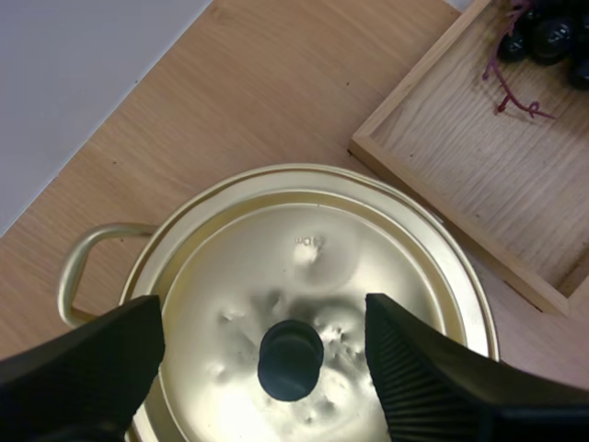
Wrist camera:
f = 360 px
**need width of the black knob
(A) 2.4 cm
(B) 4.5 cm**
A

